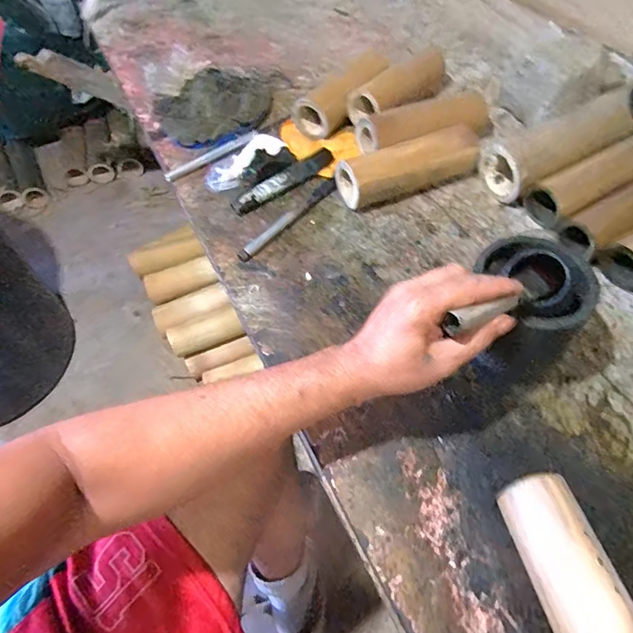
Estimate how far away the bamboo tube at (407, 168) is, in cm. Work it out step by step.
Edge pixels: (338, 190), (479, 146)
True size across the view ≈ 18.7 cm
Size in pixels = sqrt((479 - 338)^2 + (190 - 146)^2) = 148 px
Focal length ≈ 470 px
Distance = focal length * true size / size in pixels = 470 * 18.7 / 148 = 59.4 cm
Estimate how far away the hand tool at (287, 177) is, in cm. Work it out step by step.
Edge pixels: (232, 208), (331, 156)
True size across the view ≈ 14.7 cm
Size in pixels = sqrt((331 - 232)^2 + (208 - 156)^2) = 112 px
Distance = focal length * true size / size in pixels = 470 * 14.7 / 112 = 61.7 cm
